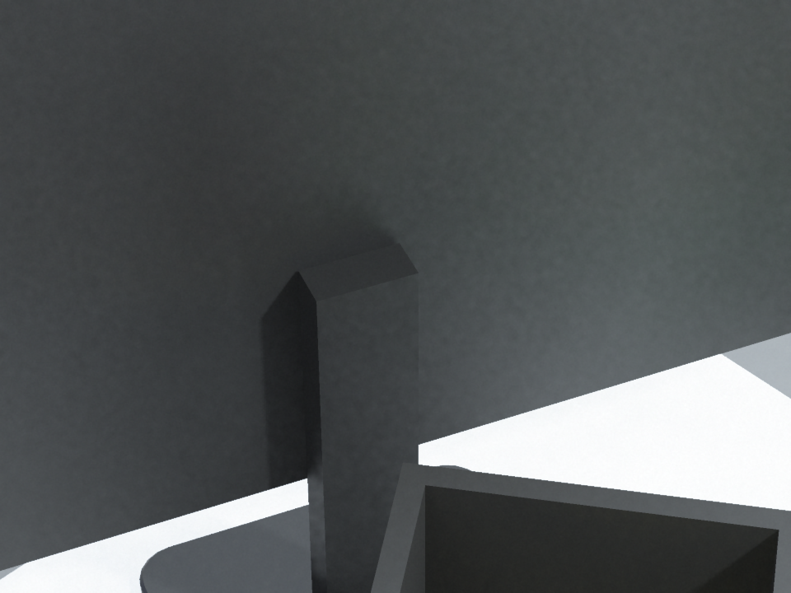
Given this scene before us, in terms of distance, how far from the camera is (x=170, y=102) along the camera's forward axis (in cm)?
116.2

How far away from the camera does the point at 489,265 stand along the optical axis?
4.309 ft

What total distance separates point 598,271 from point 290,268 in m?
0.186

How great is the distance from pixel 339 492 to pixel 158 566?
18.2 cm

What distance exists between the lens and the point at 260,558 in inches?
58.17

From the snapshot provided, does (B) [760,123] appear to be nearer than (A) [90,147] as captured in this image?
No

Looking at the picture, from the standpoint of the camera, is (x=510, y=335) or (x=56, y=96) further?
(x=510, y=335)

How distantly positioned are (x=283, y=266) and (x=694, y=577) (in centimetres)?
25.6

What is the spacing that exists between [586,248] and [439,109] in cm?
14.6

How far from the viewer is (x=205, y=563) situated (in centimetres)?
147.5

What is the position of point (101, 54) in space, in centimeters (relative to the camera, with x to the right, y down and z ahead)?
(-13.2, -10.9, 112.9)

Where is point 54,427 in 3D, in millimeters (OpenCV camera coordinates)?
(-172, 66, 1264)

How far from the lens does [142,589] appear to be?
1462 mm

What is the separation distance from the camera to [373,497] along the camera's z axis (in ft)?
4.436

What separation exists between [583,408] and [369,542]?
256 mm

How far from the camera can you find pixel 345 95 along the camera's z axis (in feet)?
3.940

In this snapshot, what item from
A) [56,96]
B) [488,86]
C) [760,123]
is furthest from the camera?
[760,123]

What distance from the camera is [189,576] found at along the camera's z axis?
1.467 meters

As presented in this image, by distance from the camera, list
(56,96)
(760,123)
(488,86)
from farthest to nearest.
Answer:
1. (760,123)
2. (488,86)
3. (56,96)

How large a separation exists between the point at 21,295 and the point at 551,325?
1.018 ft

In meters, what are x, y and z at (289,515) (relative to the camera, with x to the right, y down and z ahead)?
(-0.063, 0.131, 1.503)

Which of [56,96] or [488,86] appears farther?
[488,86]

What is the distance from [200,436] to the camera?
51.55 inches
